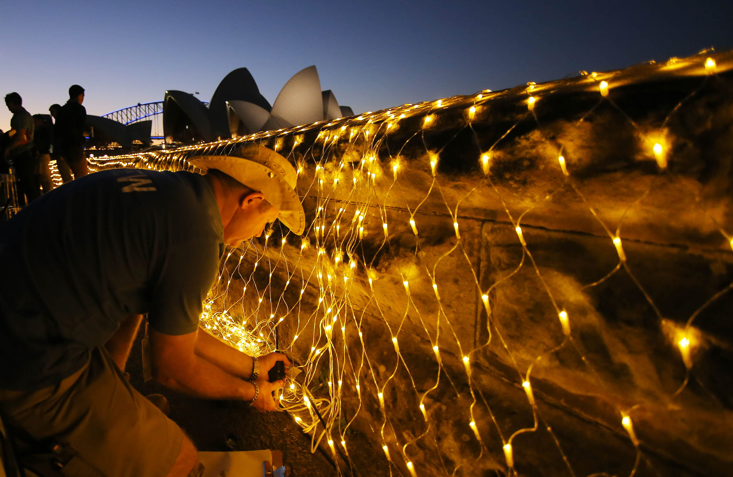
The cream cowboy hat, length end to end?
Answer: 0.38 meters
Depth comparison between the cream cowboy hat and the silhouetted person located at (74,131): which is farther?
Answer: The silhouetted person
